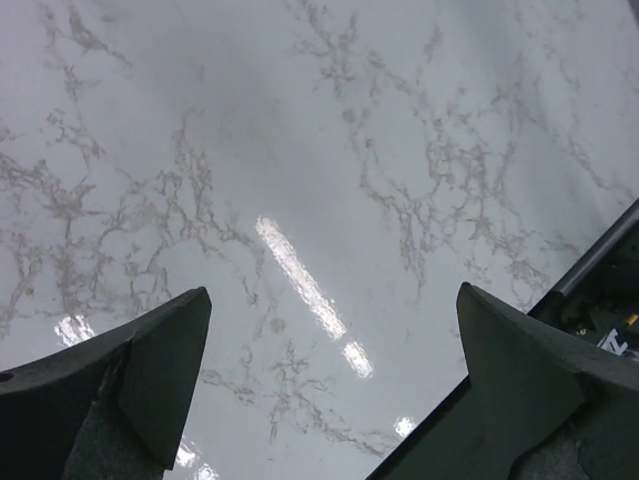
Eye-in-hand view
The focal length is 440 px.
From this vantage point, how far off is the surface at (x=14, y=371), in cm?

7.9 centimeters.

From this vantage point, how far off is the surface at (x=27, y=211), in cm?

30.2 centimeters.

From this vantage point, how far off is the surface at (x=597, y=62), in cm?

51.4 centimeters.

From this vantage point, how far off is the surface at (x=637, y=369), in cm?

8.2 centimeters.

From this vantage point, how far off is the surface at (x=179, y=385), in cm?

12.2 centimeters.

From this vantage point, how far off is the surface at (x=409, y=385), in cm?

41.2 centimeters.

